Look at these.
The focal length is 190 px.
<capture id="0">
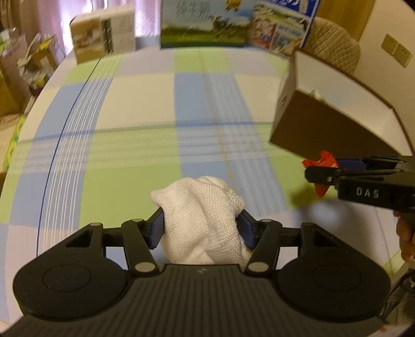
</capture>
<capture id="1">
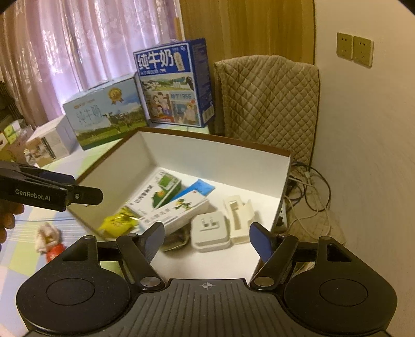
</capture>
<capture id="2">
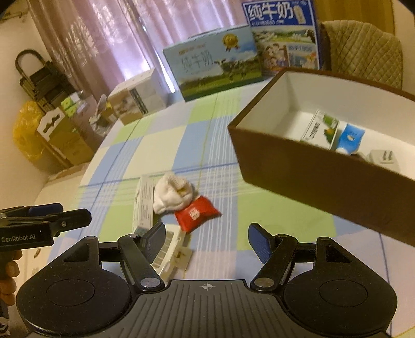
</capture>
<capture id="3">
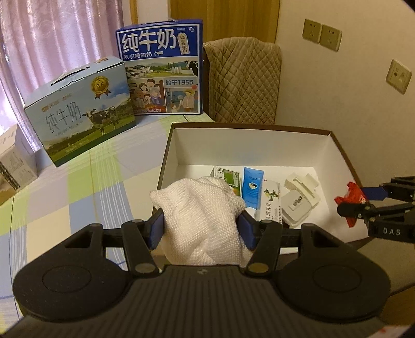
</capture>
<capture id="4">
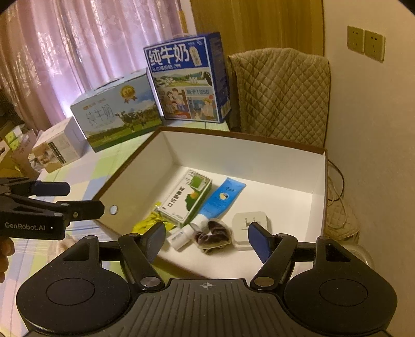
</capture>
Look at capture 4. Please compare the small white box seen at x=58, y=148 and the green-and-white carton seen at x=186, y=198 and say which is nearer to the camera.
the green-and-white carton
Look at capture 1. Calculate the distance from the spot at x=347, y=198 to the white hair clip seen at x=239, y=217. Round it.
about 54 centimeters
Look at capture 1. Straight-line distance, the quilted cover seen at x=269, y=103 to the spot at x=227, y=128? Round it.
about 19 centimeters
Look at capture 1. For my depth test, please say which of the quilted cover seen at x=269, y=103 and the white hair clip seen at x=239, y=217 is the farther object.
the quilted cover
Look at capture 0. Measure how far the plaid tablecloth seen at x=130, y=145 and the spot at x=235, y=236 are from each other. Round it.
about 24 centimeters
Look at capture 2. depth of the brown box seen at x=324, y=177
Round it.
about 20 centimeters
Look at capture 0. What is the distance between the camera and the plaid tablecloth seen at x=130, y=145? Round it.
about 29 centimeters
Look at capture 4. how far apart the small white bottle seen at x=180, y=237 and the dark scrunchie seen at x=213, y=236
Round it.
about 6 centimeters
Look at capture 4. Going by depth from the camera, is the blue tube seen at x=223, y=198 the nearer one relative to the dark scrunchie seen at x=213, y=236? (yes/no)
no
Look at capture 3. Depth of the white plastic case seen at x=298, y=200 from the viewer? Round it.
about 34 centimeters
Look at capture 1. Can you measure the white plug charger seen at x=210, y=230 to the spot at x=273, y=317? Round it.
about 27 centimeters
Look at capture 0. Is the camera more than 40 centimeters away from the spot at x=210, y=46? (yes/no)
yes
